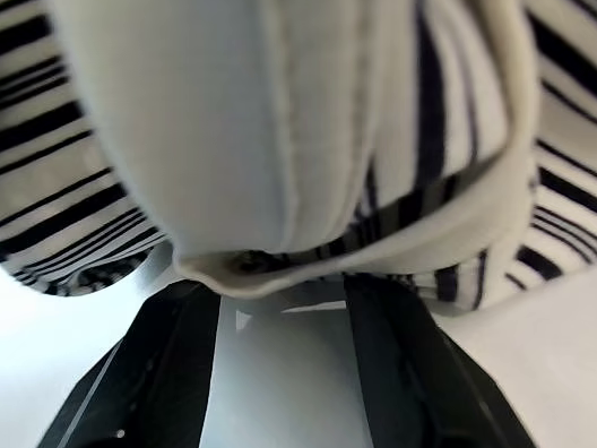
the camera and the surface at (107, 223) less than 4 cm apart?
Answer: no
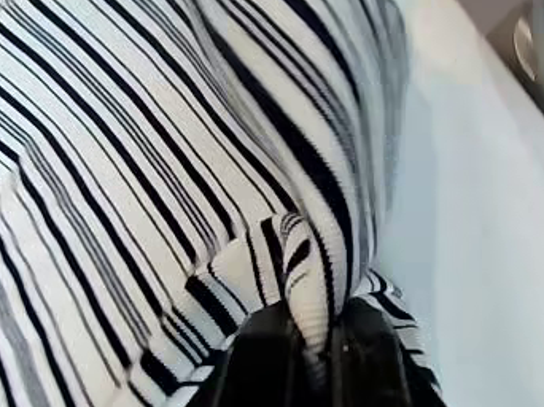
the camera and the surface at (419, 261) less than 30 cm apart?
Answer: yes
